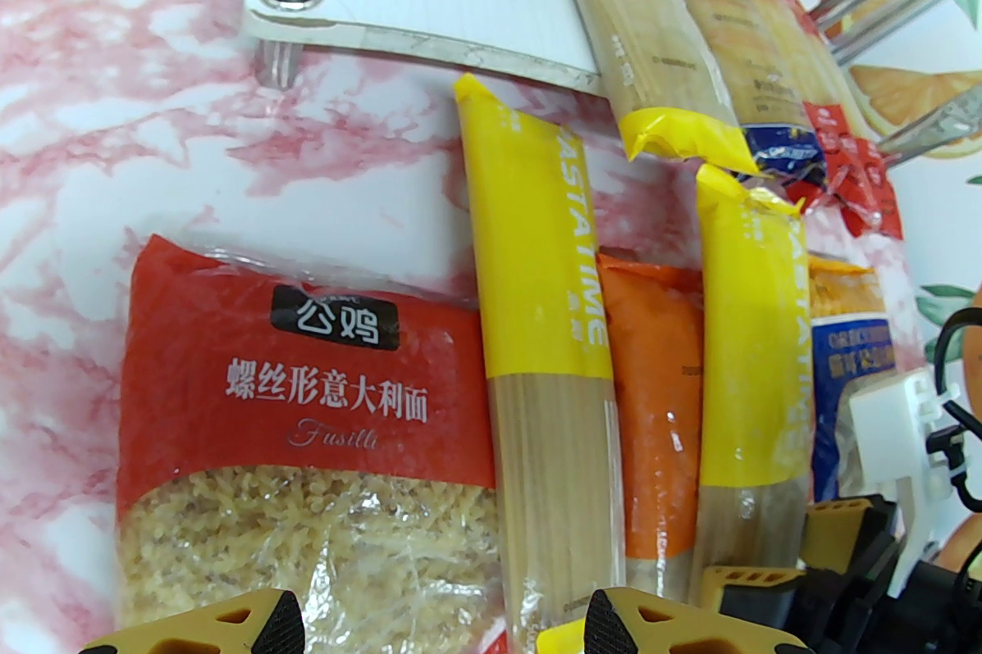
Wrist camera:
remaining fingertip advance to the fusilli bag at x=302, y=430 - 8.7 cm
left or right from the jaws to the fusilli bag at x=302, y=430 - left
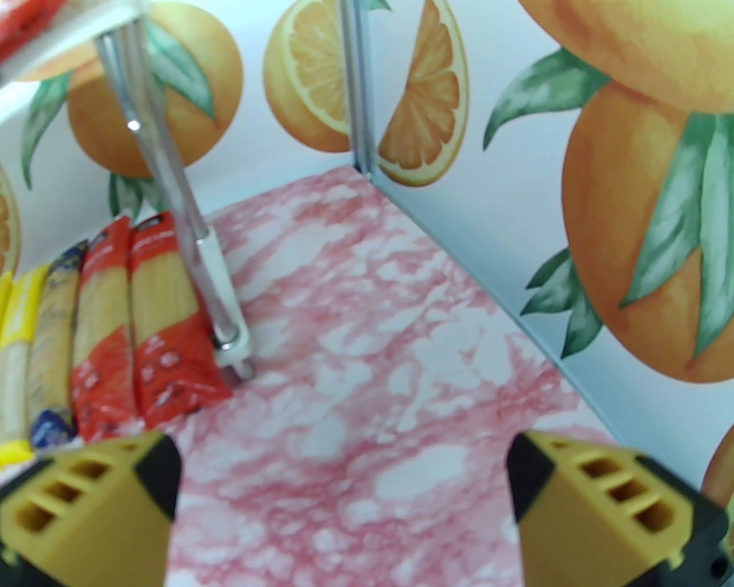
remaining fingertip advance to the red packs at x=163, y=321 - 18.7 cm
left or right from the jaws to the red packs at x=163, y=321 - left
